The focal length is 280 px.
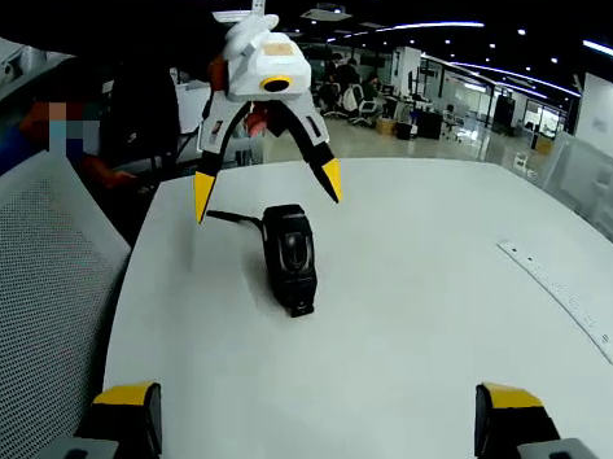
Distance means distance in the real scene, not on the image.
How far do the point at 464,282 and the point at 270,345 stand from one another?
0.258 meters

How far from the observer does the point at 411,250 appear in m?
0.371

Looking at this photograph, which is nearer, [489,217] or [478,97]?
[489,217]

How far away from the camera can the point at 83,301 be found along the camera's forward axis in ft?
0.782

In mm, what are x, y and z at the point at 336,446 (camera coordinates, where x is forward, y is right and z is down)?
(155, 22, 158)

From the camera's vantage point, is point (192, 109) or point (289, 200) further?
point (192, 109)

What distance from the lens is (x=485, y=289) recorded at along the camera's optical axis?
0.302 meters

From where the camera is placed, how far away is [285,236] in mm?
257

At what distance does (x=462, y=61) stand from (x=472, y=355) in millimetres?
7204

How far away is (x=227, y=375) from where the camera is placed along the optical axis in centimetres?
20.5

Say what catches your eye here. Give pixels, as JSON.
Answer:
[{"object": "mesh chair", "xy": [3, 305]}]

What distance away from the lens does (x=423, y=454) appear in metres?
0.142

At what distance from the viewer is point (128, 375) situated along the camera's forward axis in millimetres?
190

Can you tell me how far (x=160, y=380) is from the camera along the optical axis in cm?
19.2

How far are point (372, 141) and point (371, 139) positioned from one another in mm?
191

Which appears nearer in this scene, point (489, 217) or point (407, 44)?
point (489, 217)

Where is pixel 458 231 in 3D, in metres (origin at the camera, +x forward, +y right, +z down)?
(0.427, 0.262, -0.002)

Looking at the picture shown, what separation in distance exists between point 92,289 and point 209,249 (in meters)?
0.172
